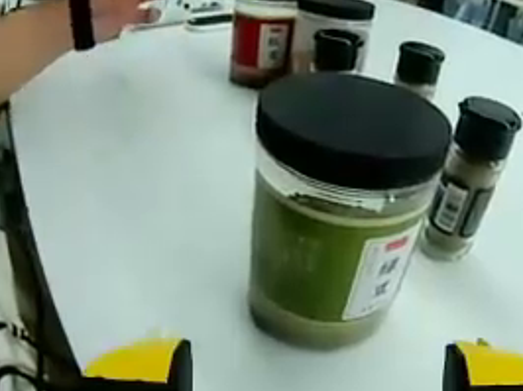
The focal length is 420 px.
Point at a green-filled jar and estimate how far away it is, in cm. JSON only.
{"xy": [352, 205], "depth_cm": 15.1}
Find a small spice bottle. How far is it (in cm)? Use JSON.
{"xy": [464, 181], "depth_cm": 24.0}
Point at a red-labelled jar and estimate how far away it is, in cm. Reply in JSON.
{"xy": [262, 36], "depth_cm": 45.4}
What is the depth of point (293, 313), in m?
0.19
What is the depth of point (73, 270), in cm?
21.7
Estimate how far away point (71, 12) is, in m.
0.34
